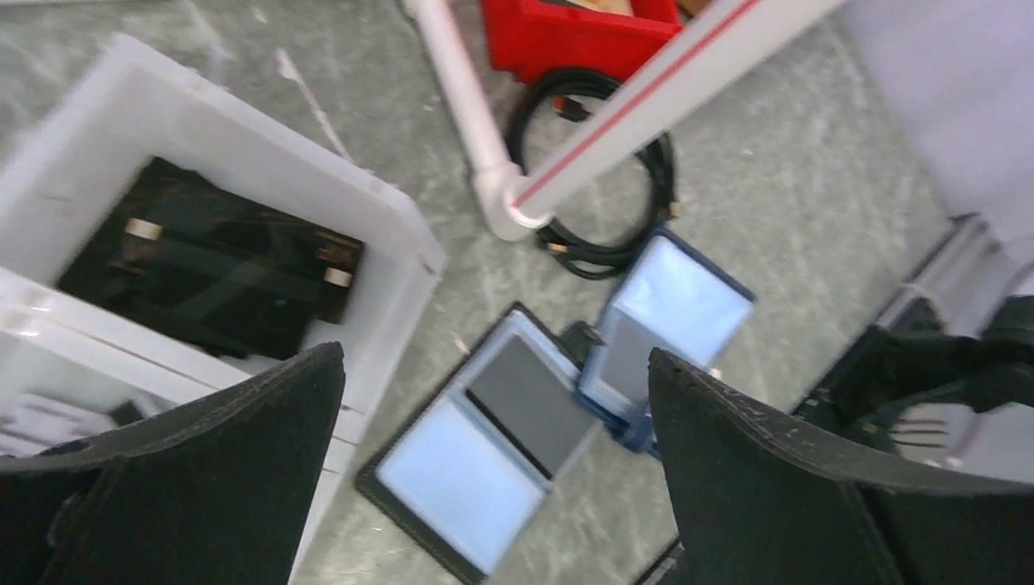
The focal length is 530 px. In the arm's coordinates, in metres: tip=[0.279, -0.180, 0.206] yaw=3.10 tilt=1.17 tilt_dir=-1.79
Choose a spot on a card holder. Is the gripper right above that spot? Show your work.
Card holder: pixel (461, 474)
Spot straight below the gripper: (388, 390)
Gap right in the image ≈ 0.053 m
Gap up in the image ≈ -0.048 m
Image right, in the arm's axes = (cos(yaw), sin(yaw)) = (cos(3.10), sin(3.10)) = (-0.999, 0.042)
Image up, in the arm's axes = (-sin(yaw), cos(yaw)) = (-0.042, -0.999)
Move = gap right × image right + gap up × image up = 0.053 × (-0.999, 0.042) + (-0.048) × (-0.042, -0.999) = (-0.051, 0.050) m
New position = tip + move = (0.279, -0.180) + (-0.051, 0.050) = (0.228, -0.130) m
Length of the move = √((-0.051)² + 0.050²) = 0.071 m
Lined up (within 0.02 m)? 0.071 ≥ 0.02, so no
